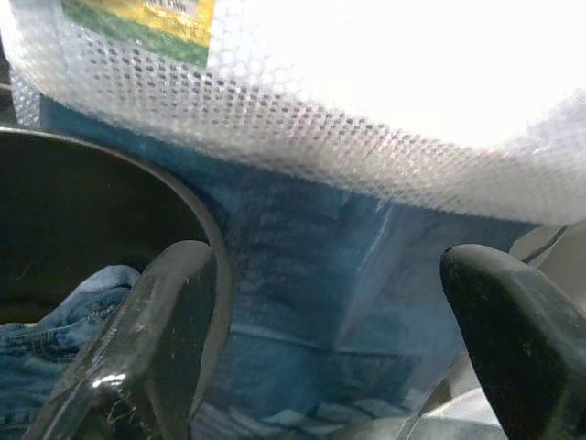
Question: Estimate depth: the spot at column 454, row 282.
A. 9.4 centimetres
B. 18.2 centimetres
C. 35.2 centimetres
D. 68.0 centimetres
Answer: A

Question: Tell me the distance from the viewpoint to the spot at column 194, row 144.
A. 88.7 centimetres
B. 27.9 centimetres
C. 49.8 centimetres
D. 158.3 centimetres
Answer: B

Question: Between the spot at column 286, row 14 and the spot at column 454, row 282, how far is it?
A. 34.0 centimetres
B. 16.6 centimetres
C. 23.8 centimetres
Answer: B

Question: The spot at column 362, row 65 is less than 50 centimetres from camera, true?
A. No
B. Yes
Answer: B

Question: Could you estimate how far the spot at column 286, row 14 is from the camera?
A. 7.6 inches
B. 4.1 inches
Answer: A

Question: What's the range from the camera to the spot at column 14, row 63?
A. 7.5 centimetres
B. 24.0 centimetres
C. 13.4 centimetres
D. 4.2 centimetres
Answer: B

